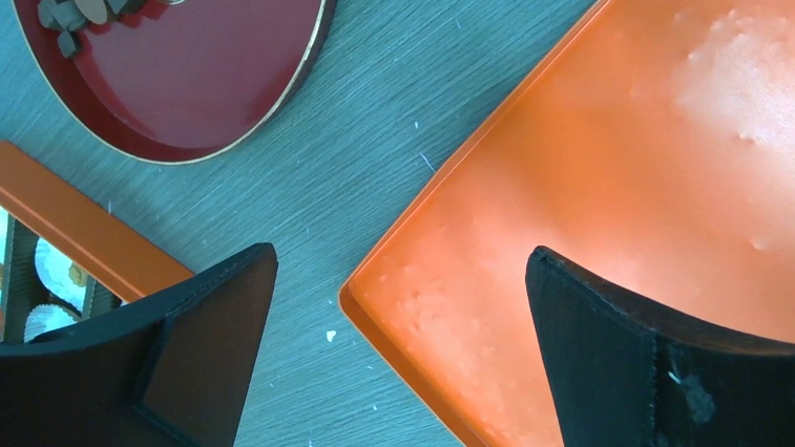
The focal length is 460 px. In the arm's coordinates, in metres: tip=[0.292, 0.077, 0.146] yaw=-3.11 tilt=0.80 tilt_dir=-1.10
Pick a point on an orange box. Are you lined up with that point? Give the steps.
Orange box: pixel (661, 158)
Spot straight below the gripper: (490, 195)
Error right in the image ≈ 0.089 m
Error up in the image ≈ 0.024 m
Image right, in the arm's axes = (cos(yaw), sin(yaw)) = (cos(-3.11), sin(-3.11)) = (-1.000, -0.032)
Image up, in the arm's axes = (-sin(yaw), cos(yaw)) = (0.032, -1.000)
Move = error right · image right + error up · image up = 0.089 · (-1.000, -0.032) + 0.024 · (0.032, -1.000) = (-0.088, -0.027) m
New position = tip + move = (0.292, 0.077) + (-0.088, -0.027) = (0.204, 0.050) m
Length of the move = √((-0.088)² + (-0.027)²) = 0.092 m
Lined up (within 0.02 m)? 0.092 ≥ 0.02, so no
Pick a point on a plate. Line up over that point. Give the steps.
Plate: pixel (184, 73)
Spot straight below the gripper: (490, 195)
Error right in the image ≈ -0.232 m
Error up in the image ≈ 0.080 m
Image right, in the arm's axes = (cos(yaw), sin(yaw)) = (cos(-3.11), sin(-3.11)) = (-1.000, -0.032)
Image up, in the arm's axes = (-sin(yaw), cos(yaw)) = (0.032, -1.000)
Move = error right · image right + error up · image up = -0.232 · (-1.000, -0.032) + 0.080 · (0.032, -1.000) = (0.235, -0.073) m
New position = tip + move = (0.292, 0.077) + (0.235, -0.073) = (0.527, 0.004) m
Length of the move = √(0.235² + (-0.073)²) = 0.246 m
Already lined up (within 0.02 m)? 0.246 ≥ 0.02, so no
